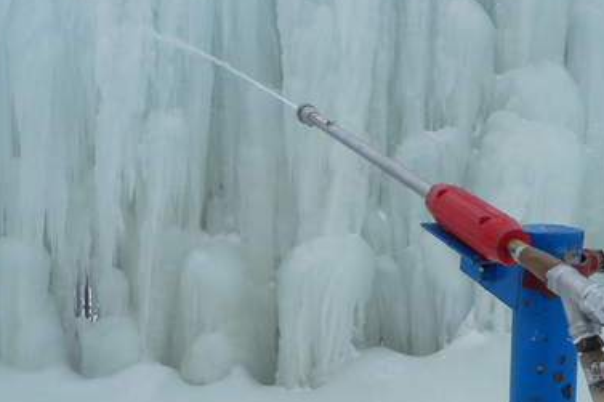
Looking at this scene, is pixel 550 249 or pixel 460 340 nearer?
pixel 550 249

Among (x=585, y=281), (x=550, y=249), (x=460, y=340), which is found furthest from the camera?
(x=460, y=340)

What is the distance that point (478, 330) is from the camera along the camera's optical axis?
10.3ft

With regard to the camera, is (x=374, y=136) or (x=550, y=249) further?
(x=374, y=136)

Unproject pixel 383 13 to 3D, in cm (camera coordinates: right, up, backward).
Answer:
(43, 98, -323)

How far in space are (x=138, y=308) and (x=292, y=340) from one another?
101cm

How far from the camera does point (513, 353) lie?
37.4 inches

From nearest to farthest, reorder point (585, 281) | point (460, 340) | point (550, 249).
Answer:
point (585, 281) → point (550, 249) → point (460, 340)

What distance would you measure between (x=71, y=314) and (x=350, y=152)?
6.64 feet

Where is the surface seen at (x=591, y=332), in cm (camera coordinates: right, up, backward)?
(32, -14, -68)

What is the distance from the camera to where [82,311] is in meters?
4.11

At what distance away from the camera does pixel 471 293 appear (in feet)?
10.6

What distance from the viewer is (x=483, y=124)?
3.29 metres

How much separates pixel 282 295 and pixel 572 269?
257 cm

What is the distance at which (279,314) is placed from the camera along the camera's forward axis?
3284 mm

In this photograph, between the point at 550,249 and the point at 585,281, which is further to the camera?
the point at 550,249

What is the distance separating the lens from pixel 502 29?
323cm

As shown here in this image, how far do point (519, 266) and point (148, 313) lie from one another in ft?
9.78

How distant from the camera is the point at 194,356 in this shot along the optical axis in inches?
133

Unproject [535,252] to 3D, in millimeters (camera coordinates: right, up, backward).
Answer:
(288, -63, -766)

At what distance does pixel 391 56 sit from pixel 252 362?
5.95 feet

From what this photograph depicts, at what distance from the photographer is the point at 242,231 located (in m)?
3.58

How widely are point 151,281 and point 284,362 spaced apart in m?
0.91
